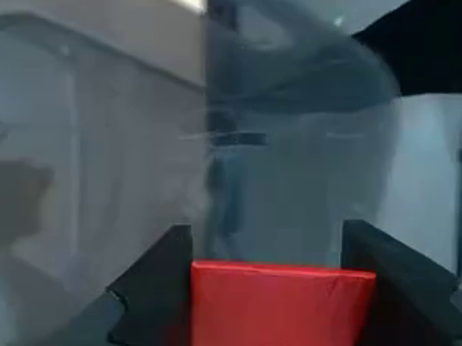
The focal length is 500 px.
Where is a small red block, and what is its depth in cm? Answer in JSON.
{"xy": [276, 314], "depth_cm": 8.6}
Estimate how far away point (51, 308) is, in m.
0.196
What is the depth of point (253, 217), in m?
0.247
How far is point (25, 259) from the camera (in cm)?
19.0
